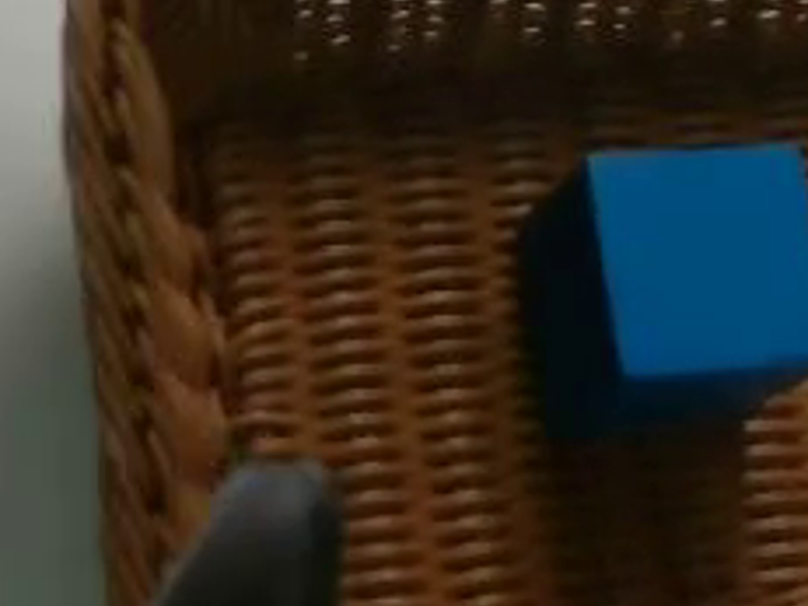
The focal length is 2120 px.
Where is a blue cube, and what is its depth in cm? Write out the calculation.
Position in the image: (669, 267)
Edges: (654, 152), (692, 419)
Size in the image = sqrt((692 - 654)**2 + (419 - 152)**2) = 270 px
True size ~ 6.0 cm
Distance = focal length * true size / size in the image = 2120 * 6.0 / 270 = 47.1 cm
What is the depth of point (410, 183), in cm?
49.9
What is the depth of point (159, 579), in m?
0.389
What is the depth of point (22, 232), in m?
0.480
